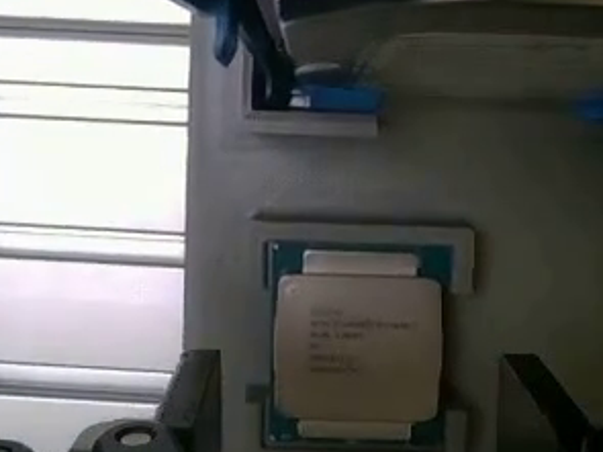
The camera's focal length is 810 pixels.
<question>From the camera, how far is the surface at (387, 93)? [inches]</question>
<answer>8.0 inches</answer>
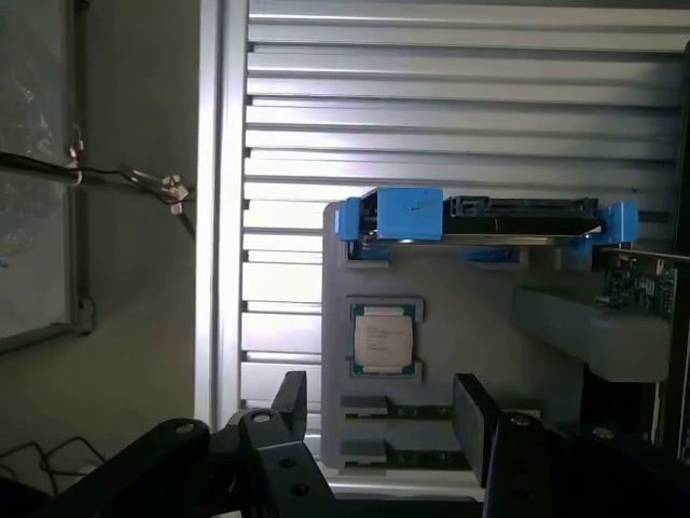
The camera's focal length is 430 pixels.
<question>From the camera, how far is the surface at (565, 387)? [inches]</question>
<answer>12.4 inches</answer>
